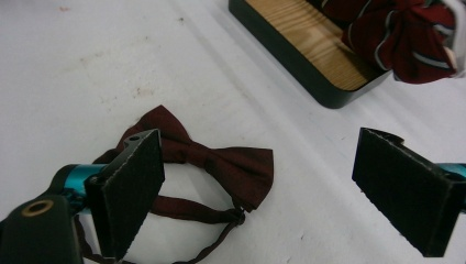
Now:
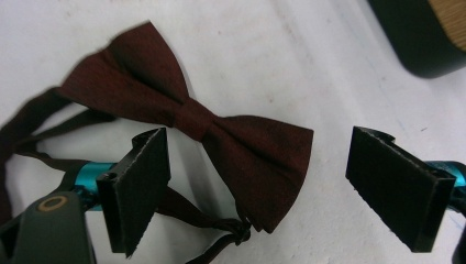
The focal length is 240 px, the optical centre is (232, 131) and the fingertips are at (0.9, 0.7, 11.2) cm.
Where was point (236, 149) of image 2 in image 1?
[226, 164]
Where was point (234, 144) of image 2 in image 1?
[224, 162]
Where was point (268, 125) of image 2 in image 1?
[243, 150]
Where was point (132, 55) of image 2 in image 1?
[154, 124]
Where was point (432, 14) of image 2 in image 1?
[319, 73]
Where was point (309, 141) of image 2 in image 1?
[270, 156]
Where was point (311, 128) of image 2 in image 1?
[270, 148]
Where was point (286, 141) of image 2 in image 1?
[256, 157]
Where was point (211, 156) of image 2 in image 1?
[211, 172]
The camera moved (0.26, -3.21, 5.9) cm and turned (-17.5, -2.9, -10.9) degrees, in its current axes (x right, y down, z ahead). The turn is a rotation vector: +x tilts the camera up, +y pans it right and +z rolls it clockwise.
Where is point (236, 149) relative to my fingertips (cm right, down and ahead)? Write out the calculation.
In image 1: (226, 164)
Lens distortion: small
With the camera's turn undone = (226, 164) rotated by (17.5, 2.9, 10.9) degrees = (239, 90)
Disparity in y = 90 − 149 = -59 px
Pixels from centre = 90 − 131 = -41 px
Depth = (focal length × move down − pixels from centre × move ahead) ÷ disparity = (240 × (-3.21) − (-41) × 5.9) ÷ (-59) = (-770.4 − (-241.9)) ÷ (-59) = -528.5 ÷ (-59) = 9.0 cm
Right of the camera = (x − centre x) × depth ÷ focal length = (236 − 232) × 9.0 ÷ 240 = 0.1 cm
Down from the camera = (y − centre y) × depth ÷ focal length = (149 − 131) × 9.0 ÷ 240 = 0.7 cm
Offset = (right, down, depth) − fingertips = (0.1, 0.7, 9.0) − (0.9, 0.7, 11.2) = (-0.8, 0.0, -2.2) cm
Between the fingers? yes
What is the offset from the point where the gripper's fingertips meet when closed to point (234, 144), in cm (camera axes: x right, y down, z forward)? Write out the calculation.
In image 1: (224, 162)
Lens distortion: small
With the camera's turn undone = (224, 162) rotated by (17.5, 2.9, 10.9) degrees = (237, 88)
Disparity in y = 88 − 144 = -56 px
Pixels from centre = 88 − 131 = -43 px
Depth = (focal length × move down − pixels from centre × move ahead) ÷ disparity = (240 × (-3.21) − (-43) × 5.9) ÷ (-56) = (-770.4 − (-253.7)) ÷ (-56) = -516.7 ÷ (-56) = 9.2 cm
Right of the camera = (x − centre x) × depth ÷ focal length = (234 − 232) × 9.2 ÷ 240 = 0.1 cm
Down from the camera = (y − centre y) × depth ÷ focal length = (144 − 131) × 9.2 ÷ 240 = 0.5 cm
Offset = (right, down, depth) − fingertips = (0.1, 0.5, 9.2) − (0.9, 0.7, 11.2) = (-0.8, -0.2, -2.0) cm
Between the fingers? yes
